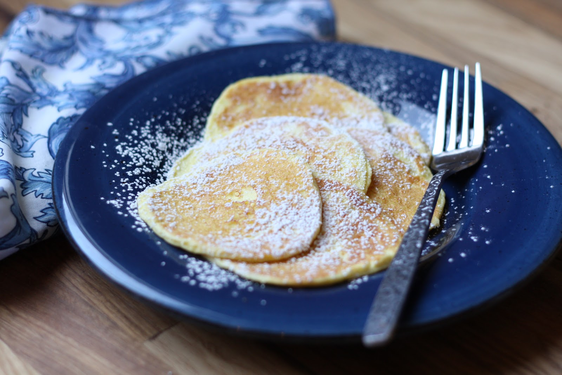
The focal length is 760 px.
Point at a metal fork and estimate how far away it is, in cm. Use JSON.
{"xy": [421, 220], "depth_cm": 34.3}
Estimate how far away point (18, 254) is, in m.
0.367
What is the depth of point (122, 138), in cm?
40.0
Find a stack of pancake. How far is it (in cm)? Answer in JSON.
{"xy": [295, 183], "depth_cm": 36.0}
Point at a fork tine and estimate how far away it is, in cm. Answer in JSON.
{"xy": [440, 116], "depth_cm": 43.4}
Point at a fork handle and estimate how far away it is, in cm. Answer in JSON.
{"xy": [401, 271], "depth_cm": 31.4}
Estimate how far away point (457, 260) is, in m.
0.333
